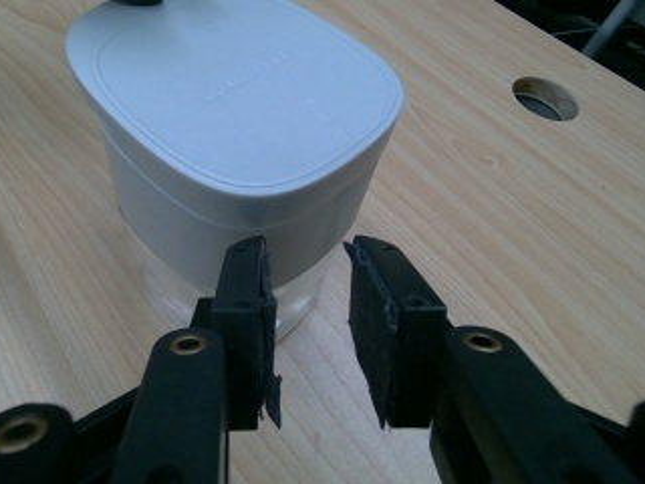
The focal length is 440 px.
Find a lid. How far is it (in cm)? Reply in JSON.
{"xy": [246, 91], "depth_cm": 11.0}
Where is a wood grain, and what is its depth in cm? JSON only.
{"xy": [539, 212], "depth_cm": 26.1}
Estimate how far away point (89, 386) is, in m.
0.178
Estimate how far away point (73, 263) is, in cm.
20.7
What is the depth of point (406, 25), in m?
0.359
